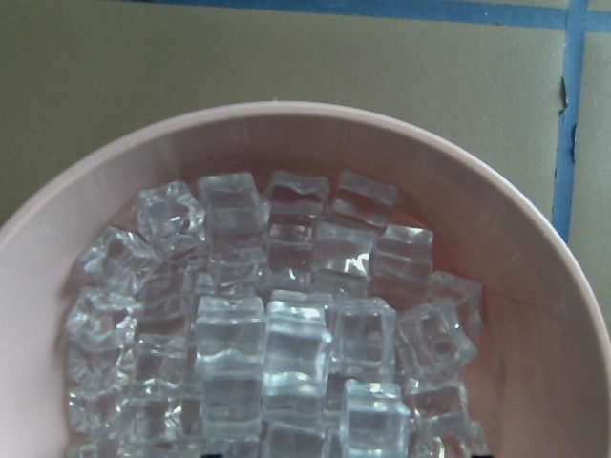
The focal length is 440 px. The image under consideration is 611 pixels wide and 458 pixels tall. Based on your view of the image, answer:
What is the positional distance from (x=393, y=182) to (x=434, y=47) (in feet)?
0.322

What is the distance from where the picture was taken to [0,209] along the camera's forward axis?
20.9 cm

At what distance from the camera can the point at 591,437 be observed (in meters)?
0.139

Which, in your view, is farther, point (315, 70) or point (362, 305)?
point (315, 70)

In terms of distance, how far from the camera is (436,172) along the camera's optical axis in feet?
0.446

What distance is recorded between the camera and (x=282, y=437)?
0.167 metres

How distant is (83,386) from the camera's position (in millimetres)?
170

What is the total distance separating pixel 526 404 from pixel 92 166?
0.558 ft

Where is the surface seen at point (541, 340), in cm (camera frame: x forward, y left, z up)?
(15.3, -8.2, -3.9)

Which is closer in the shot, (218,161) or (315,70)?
(218,161)

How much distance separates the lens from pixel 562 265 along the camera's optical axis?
0.129 meters

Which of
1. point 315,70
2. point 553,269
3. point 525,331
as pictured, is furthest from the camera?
point 315,70

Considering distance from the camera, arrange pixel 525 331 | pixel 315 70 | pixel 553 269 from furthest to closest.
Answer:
pixel 315 70 → pixel 525 331 → pixel 553 269

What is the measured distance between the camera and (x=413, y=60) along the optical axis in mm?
217

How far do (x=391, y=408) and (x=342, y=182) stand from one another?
0.265 feet

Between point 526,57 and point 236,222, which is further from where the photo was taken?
point 526,57

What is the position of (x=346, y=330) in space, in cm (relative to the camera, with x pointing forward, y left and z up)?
(16.8, -1.5, -3.9)

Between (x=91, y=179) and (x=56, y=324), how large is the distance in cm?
7.1

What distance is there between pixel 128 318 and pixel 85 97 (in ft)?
0.361

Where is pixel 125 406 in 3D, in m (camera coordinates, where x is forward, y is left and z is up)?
(0.170, 0.070, -0.069)

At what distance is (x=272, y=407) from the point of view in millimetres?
163

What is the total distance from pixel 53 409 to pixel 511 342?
0.177 metres

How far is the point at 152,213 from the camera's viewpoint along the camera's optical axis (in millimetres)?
154
